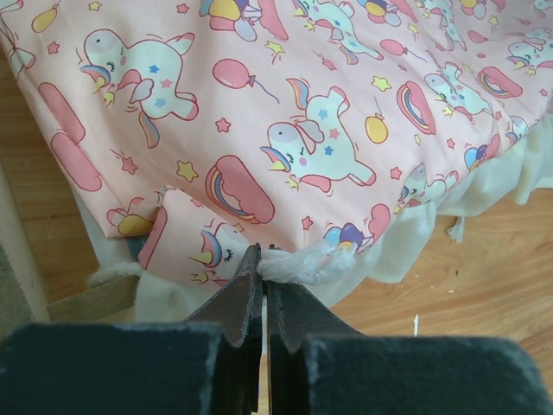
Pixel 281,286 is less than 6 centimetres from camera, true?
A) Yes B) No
B)
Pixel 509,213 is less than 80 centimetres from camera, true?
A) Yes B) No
A)
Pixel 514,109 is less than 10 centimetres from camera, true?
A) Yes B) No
B)
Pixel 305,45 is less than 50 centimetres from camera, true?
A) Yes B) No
A)
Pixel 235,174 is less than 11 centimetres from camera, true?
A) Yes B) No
B)
